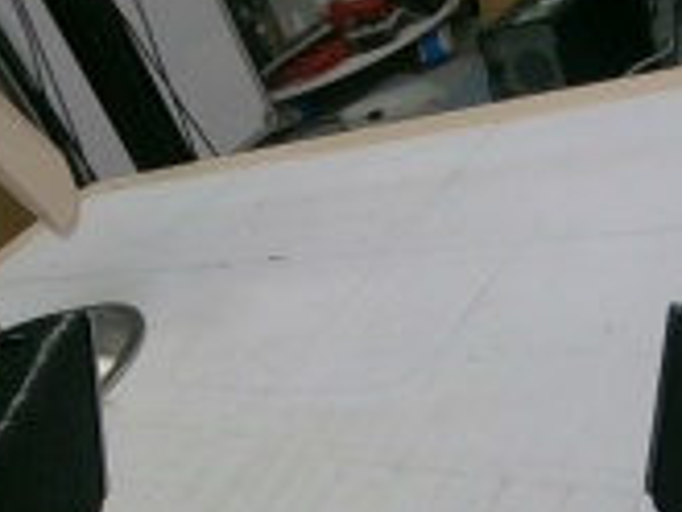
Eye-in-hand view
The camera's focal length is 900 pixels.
Seen from the camera, point (134, 105) lies further off than point (84, 501) by about 151.0 cm.
Of point (270, 72) and point (369, 410), the camera is farther from point (270, 72).
As for point (279, 113) and point (493, 258), the farther away is point (279, 113).
